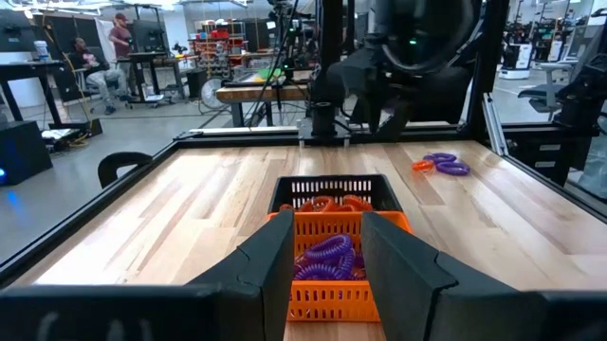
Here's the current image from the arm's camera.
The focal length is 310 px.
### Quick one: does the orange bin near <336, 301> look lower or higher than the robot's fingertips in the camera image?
In the camera image, the orange bin near <336, 301> appears lower than the robot's fingertips.

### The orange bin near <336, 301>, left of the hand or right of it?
Pretty sure it's right.

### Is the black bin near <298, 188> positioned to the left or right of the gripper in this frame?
My answer: left.

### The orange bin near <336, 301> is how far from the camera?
That's 26.8 cm.

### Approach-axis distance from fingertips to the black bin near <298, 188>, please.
Roughly 33.2 cm.

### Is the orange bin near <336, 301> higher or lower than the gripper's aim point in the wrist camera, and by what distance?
Nudge it 14.2 cm down.

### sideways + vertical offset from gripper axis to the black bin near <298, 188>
You'd move 2.3 cm left and 12.5 cm down.

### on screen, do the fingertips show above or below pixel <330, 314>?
In the picture, the fingertips are above pixel <330, 314>.

